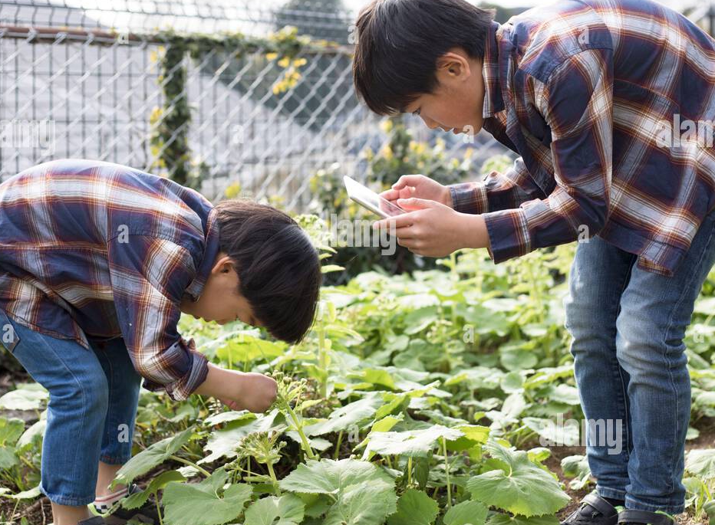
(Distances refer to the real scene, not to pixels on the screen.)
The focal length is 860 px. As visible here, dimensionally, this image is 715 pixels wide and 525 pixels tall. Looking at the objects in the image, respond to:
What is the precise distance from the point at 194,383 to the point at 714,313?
2449 millimetres

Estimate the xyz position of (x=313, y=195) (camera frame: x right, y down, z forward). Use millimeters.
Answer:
(-241, -364, 4714)

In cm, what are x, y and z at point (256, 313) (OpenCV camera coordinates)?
(-21, 11, 180)

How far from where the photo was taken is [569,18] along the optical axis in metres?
1.63

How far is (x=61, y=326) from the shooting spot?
1863mm

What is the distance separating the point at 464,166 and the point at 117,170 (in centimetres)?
335

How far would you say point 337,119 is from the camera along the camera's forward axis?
5.06 m

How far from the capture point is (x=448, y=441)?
77.2 inches

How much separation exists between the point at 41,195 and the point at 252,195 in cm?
252

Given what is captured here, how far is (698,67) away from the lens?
1.70 m

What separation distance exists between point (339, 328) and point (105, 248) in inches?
30.1

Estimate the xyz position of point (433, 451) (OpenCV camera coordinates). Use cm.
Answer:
(18, 45, 206)

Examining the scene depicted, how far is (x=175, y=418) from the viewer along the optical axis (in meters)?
2.43

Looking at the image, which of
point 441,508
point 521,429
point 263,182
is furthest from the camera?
point 263,182

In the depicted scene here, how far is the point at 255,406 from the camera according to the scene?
1859 millimetres

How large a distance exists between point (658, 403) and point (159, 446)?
108 centimetres

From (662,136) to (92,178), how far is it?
3.85ft

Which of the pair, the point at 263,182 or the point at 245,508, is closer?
the point at 245,508

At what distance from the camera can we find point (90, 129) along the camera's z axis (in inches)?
153

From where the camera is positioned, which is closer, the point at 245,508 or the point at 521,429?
the point at 245,508

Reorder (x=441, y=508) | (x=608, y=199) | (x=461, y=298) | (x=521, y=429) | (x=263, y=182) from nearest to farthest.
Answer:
1. (x=608, y=199)
2. (x=441, y=508)
3. (x=521, y=429)
4. (x=461, y=298)
5. (x=263, y=182)

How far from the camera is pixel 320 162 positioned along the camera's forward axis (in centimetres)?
483

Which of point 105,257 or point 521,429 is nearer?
point 105,257
